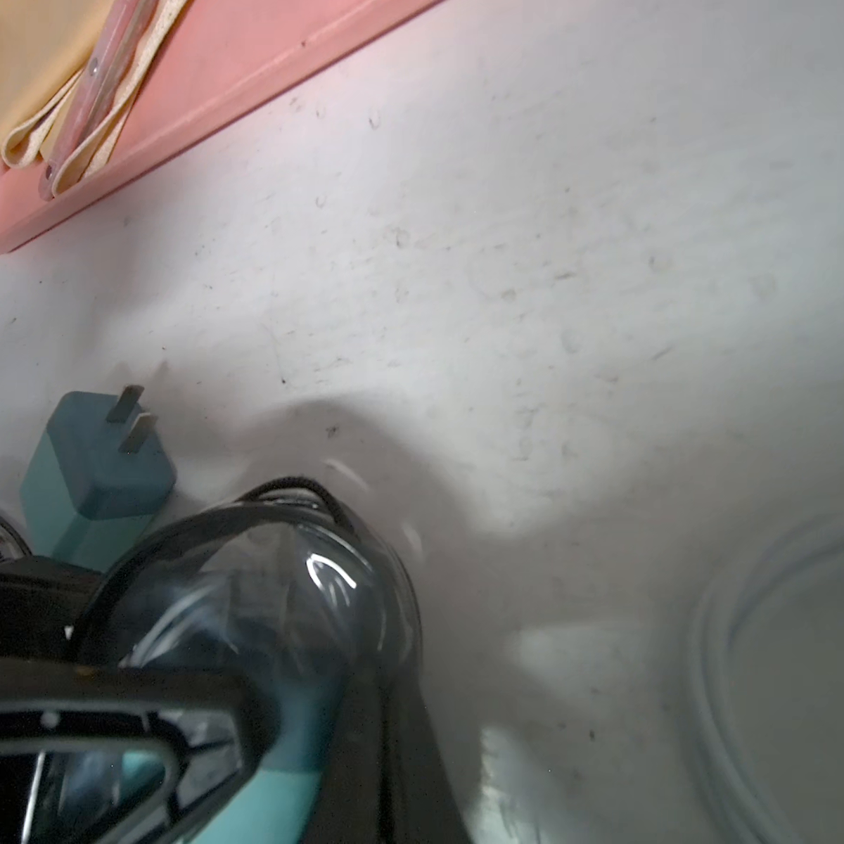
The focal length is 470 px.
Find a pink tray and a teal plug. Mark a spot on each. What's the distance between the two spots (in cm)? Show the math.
Pink tray: at (243, 48), depth ~ 15.5 cm
Teal plug: at (98, 482), depth ~ 14.2 cm
Offset across the image ~ 13.7 cm
Depth offset = 15.5 - 14.2 = 1.3 cm
Distance = sqrt(offset across the image**2 + depth offset**2) = sqrt(13.7**2 + 1.3**2) = 13.8 cm
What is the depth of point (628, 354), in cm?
9.1
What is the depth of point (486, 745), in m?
0.100
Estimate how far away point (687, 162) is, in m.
0.088
